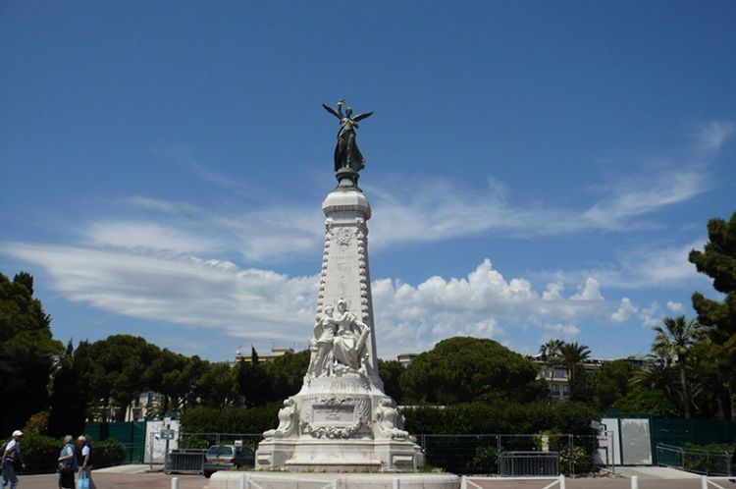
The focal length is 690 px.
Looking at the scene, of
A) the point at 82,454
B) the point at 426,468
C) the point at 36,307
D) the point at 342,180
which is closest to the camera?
the point at 82,454

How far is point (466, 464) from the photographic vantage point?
2917 cm

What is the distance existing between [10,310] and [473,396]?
31.1 m

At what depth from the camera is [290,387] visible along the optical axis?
178ft

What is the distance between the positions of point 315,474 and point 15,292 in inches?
952

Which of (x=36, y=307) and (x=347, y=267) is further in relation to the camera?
(x=36, y=307)

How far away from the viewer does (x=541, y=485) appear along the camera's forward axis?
2000 cm

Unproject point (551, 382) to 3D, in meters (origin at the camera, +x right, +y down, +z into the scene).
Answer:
(21.17, 15.95, 79.44)

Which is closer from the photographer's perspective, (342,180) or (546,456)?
(342,180)

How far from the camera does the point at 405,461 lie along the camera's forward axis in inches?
685

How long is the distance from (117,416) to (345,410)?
4521 cm

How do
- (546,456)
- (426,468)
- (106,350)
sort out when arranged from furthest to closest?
(106,350) > (546,456) > (426,468)

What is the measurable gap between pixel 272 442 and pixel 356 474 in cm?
378

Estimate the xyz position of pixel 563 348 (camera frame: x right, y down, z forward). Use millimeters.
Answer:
(20634, 10912, 72375)

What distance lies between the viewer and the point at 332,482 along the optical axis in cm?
1164

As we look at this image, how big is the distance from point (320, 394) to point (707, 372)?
91.2 ft

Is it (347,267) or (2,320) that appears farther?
(2,320)

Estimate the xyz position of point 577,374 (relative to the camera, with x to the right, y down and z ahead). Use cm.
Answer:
(2082, 1292, 6825)

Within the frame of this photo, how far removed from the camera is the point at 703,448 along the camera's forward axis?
27.9 meters

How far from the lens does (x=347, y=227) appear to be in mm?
20547

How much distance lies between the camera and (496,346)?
55.1 m

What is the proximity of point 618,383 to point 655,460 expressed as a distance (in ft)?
99.8

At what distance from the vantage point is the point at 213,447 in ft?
83.8
